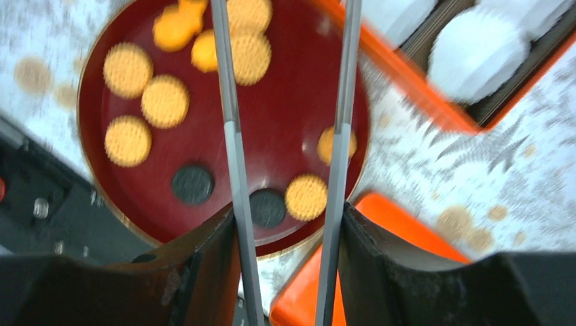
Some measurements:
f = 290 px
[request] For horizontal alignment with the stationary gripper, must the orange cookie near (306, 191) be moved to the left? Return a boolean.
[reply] True
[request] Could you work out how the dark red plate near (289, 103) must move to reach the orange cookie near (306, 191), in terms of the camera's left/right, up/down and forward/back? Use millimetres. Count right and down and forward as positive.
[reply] (20, 97, 4)
